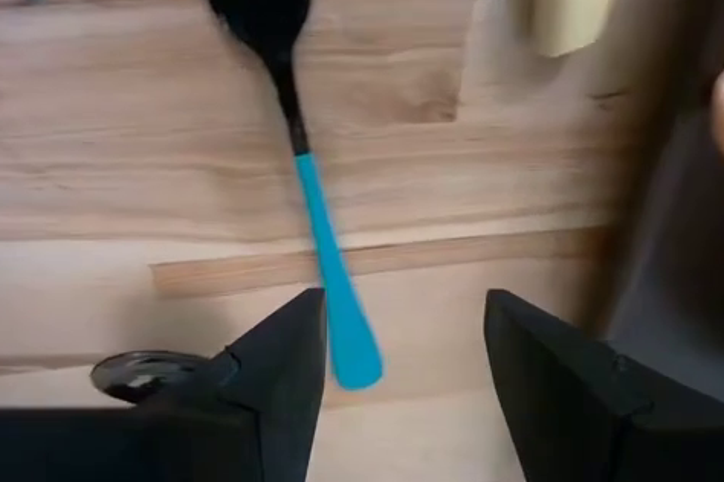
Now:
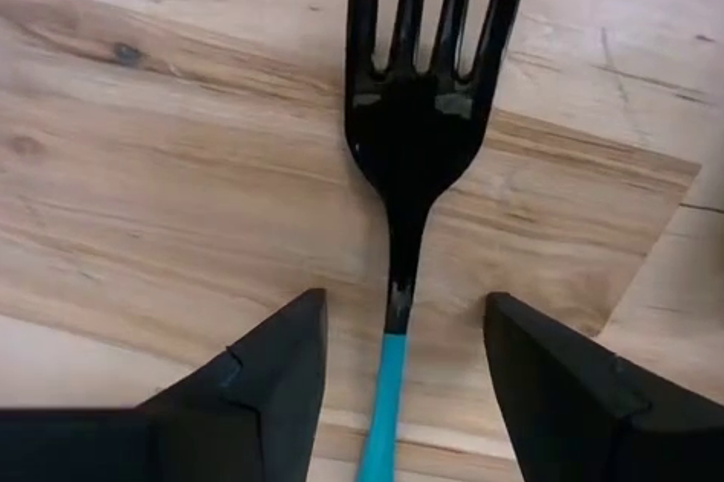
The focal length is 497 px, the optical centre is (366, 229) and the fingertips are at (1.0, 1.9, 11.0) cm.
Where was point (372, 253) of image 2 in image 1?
[265, 101]
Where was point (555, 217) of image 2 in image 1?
[389, 33]
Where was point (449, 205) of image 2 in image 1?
[308, 46]
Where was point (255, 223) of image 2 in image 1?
[173, 104]
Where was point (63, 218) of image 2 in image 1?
[29, 145]
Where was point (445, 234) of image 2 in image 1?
[314, 69]
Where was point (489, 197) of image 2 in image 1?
[335, 32]
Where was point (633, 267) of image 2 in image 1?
[458, 57]
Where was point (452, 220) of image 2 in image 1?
[316, 57]
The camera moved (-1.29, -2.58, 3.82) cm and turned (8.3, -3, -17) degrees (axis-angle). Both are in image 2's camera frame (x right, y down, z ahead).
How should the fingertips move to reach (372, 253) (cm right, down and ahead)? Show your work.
In image 1: (265, 101)
Lens distortion: small
Corrected for the turn = (265, 101) rotated by (-8.3, 3, 17) degrees = (324, 156)
Disparity in y = 156 - 253 = -97 px
Pixels from centre = 156 - 229 = -73 px
Depth = (focal length * move down - pixels from centre * move ahead) / disparity = (497 * (-2.58) - (-73) * 3.82) / (-97) = (-1282.26 - (-278.86)) / (-97) = -1003.4 / (-97) = 10.3 cm
Right of the camera = (x - centre x) * depth / focal length = (372 - 366) * 10.3 / 497 = 0.1 cm
Down from the camera = (y - centre y) * depth / focal length = (253 - 229) * 10.3 / 497 = 0.5 cm
From the fingertips = (right, down, depth) - fingertips = (0.1, 0.5, 10.3) - (1.0, 1.9, 11.0) = (-0.9, -1.4, -0.7) cm
Is that point where the fingertips would close? maybe
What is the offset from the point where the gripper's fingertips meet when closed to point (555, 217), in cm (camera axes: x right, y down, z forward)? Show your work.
In image 1: (389, 33)
Lens distortion: small
Corrected for the turn = (389, 33) rotated by (-8.3, 3, 17) degrees = (457, 128)
Disparity in x = 457 - 555 = -98 px
Pixels from centre = 457 - 366 = 91 px
Depth = (focal length * move right - pixels from centre * move ahead) / disparity = (497 * (-1.29) - 91 * 3.82) / (-98) = (-641.13 - 347.62) / (-98) = -988.75 / (-98) = 10.1 cm
Right of the camera = (x - centre x) * depth / focal length = (555 - 366) * 10.1 / 497 = 3.8 cm
Down from the camera = (y - centre y) * depth / focal length = (217 - 229) * 10.1 / 497 = -0.2 cm
From the fingertips = (right, down, depth) - fingertips = (3.8, -0.2, 10.1) - (1.0, 1.9, 11.0) = (2.8, -2.1, -0.9) cm
Is that point where the fingertips would close? no
